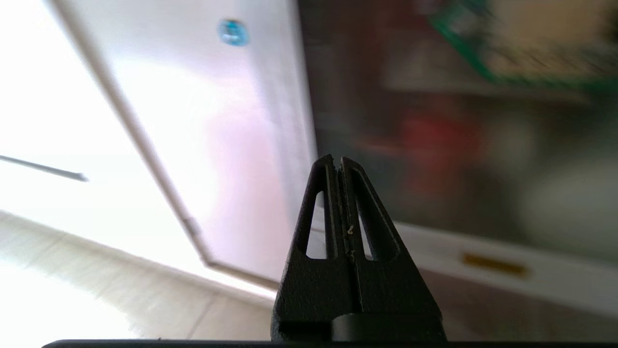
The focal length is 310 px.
For the spot at <147, 54> versus the spot at <264, 297>, the deeper object is the spot at <264, 297>.
Of the spot at <124, 122> and the spot at <484, 329>, the lower depth value goes to the spot at <484, 329>.
The estimated depth of the spot at <245, 108> from the camera is 749 millimetres.
